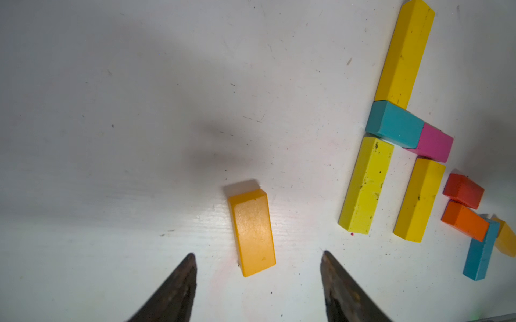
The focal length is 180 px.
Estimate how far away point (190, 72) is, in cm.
12.5
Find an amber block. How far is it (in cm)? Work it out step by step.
Pixel: (253, 231)
Opposite edges: (246, 193), (261, 270)
Size in the image = sqrt((261 - 246)^2 + (270 - 193)^2) = 78 px
Physical size ≈ 6.2 cm
Distance = focal length * physical size / size in the image = 180 * 6.2 / 78 = 14.3 cm
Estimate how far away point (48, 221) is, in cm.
11.1
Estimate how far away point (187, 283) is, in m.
0.08
